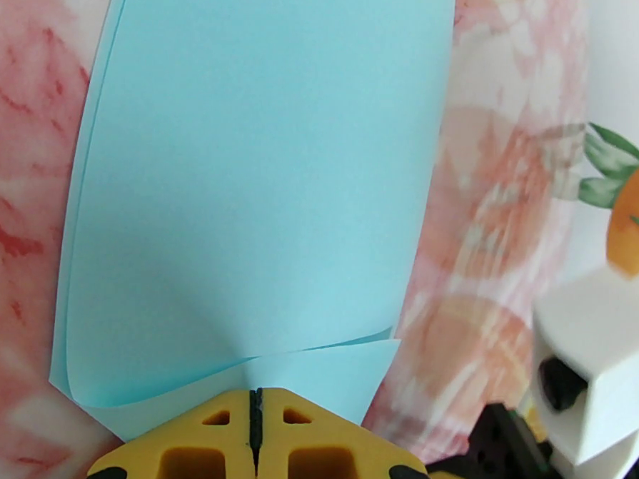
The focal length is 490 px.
Q1. Relative to the gripper's current aim, how far over and up or down is the partly light-blue paper at pixel (258, 136) (cm)?
A1. right 0.7 centimetres, up 5.0 centimetres

Q2. Along the gripper's pointing direction, how far is the fingertip plane from the partly light-blue paper at pixel (258, 136) (cm)?
A2. 1.6 centimetres

